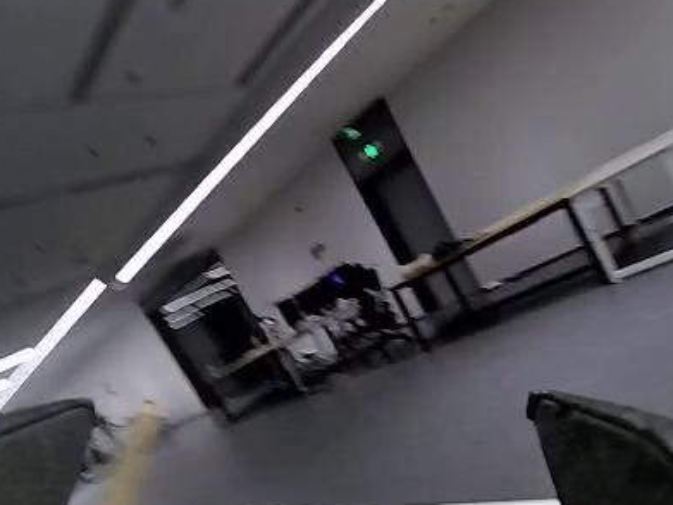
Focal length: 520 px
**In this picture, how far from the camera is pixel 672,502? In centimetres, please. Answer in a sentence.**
It's about 5.8 centimetres away.

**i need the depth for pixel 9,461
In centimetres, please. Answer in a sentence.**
Its depth is about 6.7 centimetres.

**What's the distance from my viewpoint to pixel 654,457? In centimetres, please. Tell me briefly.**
Roughly 6.2 centimetres from the viewpoint.

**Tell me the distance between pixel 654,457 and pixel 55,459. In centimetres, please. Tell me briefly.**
About 8.5 centimetres apart.

